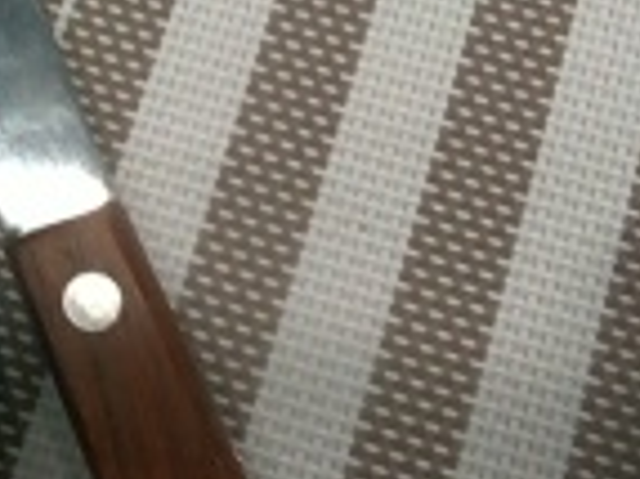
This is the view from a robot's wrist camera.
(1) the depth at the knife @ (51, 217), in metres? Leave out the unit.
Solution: 0.100
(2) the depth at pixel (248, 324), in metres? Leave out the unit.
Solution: 0.107
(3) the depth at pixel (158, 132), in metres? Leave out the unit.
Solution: 0.110
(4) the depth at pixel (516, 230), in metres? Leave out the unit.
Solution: 0.111
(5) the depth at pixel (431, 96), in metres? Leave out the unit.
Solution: 0.113
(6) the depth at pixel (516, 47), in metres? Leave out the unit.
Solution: 0.114
